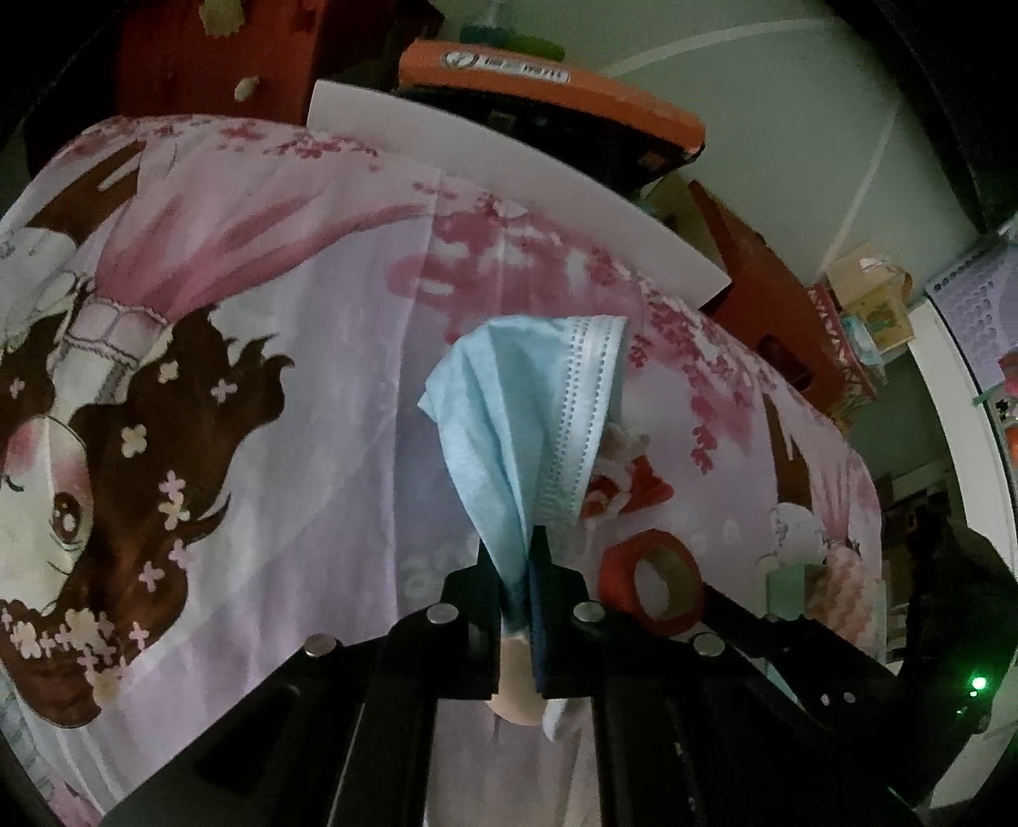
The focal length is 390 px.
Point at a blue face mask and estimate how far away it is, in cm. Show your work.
Position in the image: (521, 394)
Edge pixels: (439, 430), (587, 483)
Size in pixels = √((587 - 439)² + (483 - 430)²) = 157 px
Physical size ≈ 4.5 cm
Distance = focal length × physical size / size in pixels = 390 × 4.5 / 157 = 11.2 cm
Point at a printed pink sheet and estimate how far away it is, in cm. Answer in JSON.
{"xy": [231, 308], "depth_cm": 13.1}
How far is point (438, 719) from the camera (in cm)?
10.9
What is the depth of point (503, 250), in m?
0.22
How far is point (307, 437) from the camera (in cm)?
12.9
